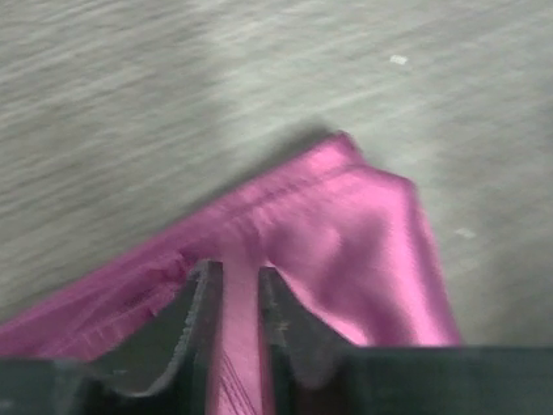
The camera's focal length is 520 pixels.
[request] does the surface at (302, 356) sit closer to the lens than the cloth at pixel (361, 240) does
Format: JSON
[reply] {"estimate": true}
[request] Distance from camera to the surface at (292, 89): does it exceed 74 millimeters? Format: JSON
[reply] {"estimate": true}
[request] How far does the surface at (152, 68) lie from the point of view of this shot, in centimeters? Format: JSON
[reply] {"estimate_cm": 14.4}
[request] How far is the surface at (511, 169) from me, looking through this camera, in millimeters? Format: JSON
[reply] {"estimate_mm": 181}
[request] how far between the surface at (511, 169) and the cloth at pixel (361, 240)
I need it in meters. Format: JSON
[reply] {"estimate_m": 0.063}
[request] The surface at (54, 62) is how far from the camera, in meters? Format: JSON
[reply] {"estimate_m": 0.137}
